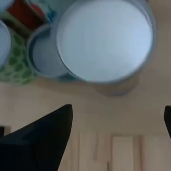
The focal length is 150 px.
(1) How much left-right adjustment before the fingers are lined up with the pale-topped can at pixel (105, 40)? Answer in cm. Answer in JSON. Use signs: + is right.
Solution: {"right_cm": -1.2}
